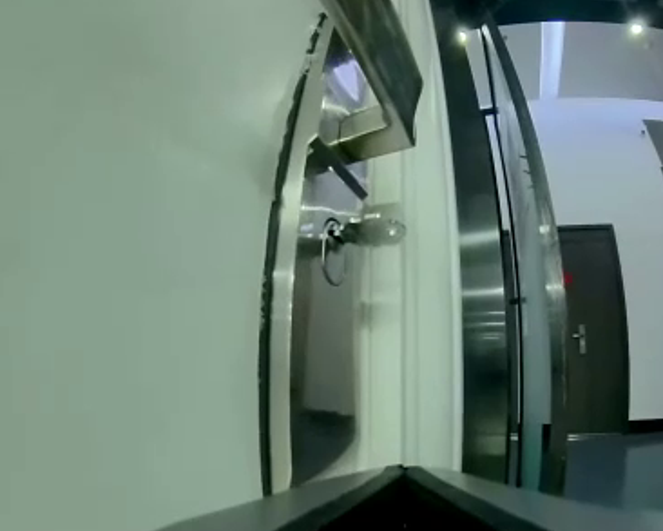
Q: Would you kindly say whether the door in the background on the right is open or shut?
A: It is shut.
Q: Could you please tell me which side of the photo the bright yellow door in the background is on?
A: The door in the background is on the right, but it is dark rather than bright yellow.
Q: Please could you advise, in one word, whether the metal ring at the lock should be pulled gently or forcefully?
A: Gently
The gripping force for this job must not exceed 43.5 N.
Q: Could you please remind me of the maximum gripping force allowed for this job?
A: 43.5 N
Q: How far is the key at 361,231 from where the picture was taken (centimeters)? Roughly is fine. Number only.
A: 16
